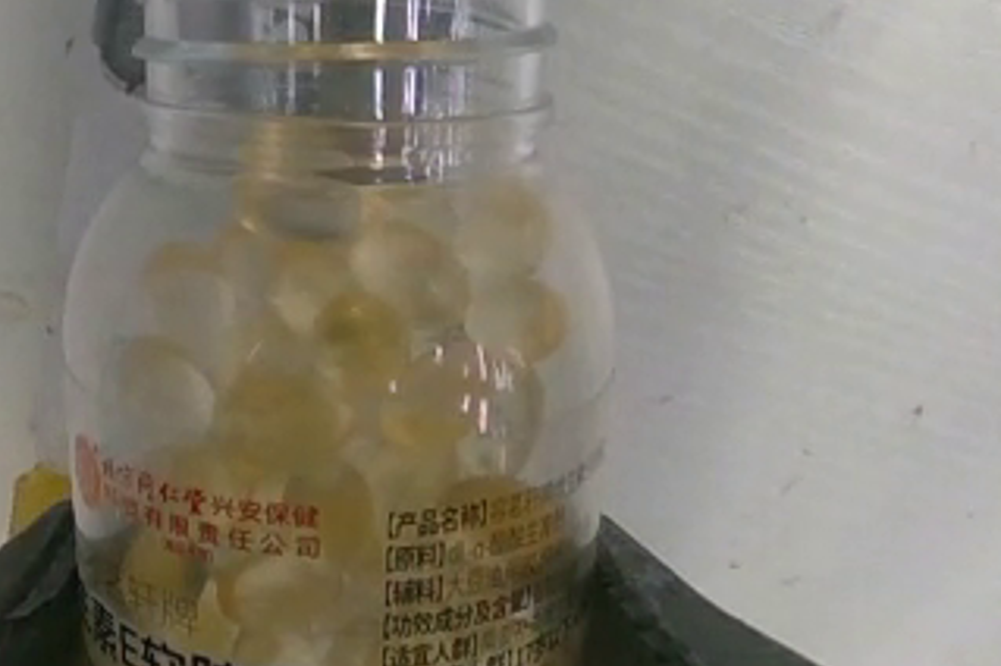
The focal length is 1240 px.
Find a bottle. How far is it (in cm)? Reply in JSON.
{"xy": [334, 337], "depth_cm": 9.3}
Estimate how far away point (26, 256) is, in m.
0.180
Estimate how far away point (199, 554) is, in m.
0.098
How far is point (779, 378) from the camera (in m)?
0.177
